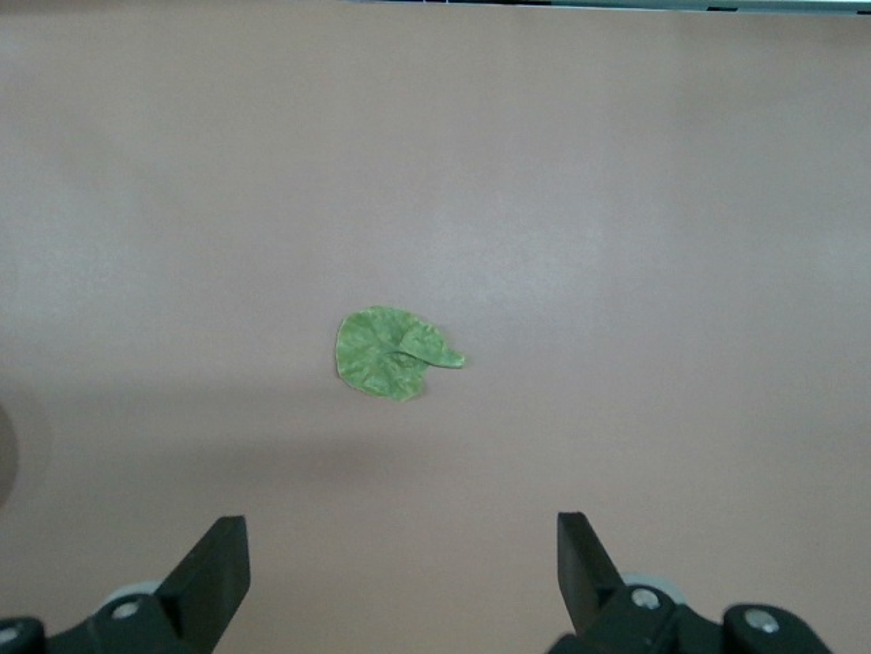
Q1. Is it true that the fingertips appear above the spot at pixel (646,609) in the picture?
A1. Yes

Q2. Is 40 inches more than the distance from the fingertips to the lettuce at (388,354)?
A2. Yes

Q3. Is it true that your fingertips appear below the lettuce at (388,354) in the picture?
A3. Yes

